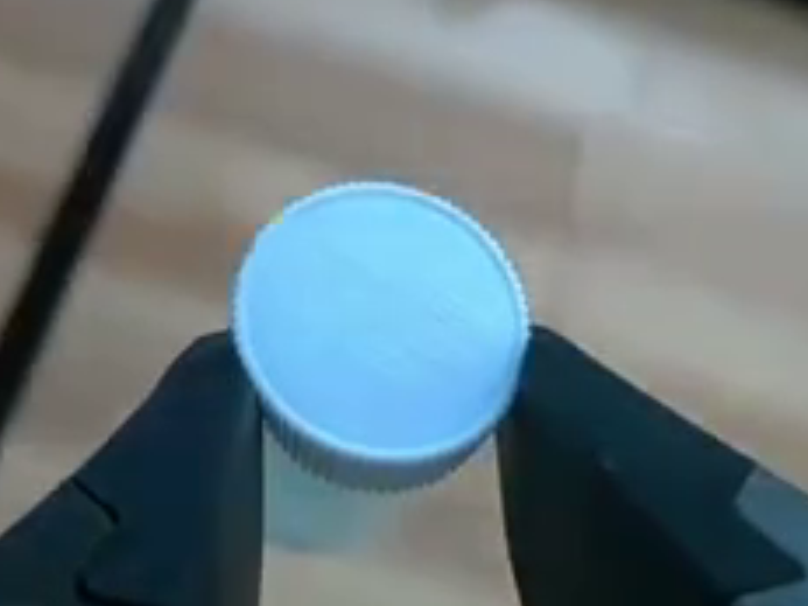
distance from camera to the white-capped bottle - 10 cm
